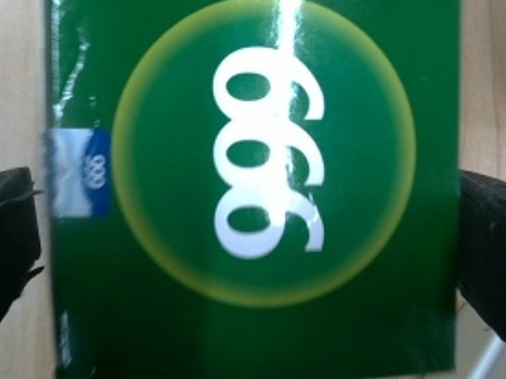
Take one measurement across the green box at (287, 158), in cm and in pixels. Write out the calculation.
Real size ≈ 7.3 cm
Edge pixels: (48, 158), (455, 158)
Size in pixels = 455 - 48 = 407 px
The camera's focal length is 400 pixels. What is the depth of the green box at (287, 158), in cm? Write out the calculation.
Distance from the camera = focal length * real size / size in pixels = 400 * 7.3 / 407 = 7.2 cm
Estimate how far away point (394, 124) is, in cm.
7.1
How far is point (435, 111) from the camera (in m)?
0.07
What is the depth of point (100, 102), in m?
0.07
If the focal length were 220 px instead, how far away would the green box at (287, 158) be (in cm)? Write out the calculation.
Distance from the camera = focal length * real size / size in pixels = 220 * 7.3 / 407 = 3.9 cm
